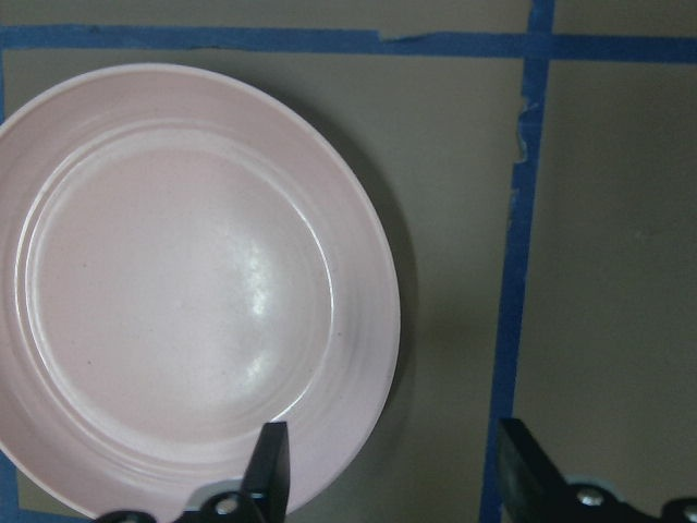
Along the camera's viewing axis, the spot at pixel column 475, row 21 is 20cm out.
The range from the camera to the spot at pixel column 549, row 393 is 22cm.
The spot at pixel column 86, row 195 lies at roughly 23cm from the camera.
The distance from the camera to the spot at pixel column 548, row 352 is 22cm.
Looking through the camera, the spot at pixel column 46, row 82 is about 23cm away.
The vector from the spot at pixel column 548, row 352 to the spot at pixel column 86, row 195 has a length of 22cm.
